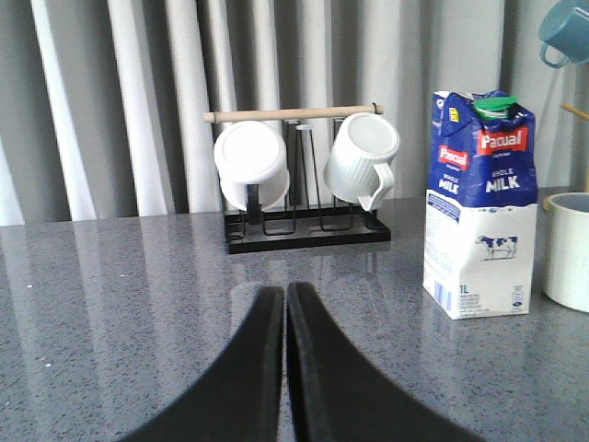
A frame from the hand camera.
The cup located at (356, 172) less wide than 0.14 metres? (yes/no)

yes

